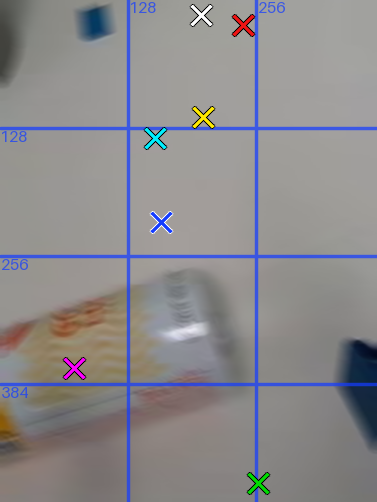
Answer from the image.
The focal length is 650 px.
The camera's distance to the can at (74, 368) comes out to 24.8 cm.
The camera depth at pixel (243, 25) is 40.8 cm.
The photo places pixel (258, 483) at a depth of 26.1 cm.
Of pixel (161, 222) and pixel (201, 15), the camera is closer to pixel (161, 222).
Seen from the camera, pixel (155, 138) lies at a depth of 37.2 cm.
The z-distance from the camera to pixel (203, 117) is 37.2 cm.
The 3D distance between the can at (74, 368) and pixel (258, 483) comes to 8.3 cm.
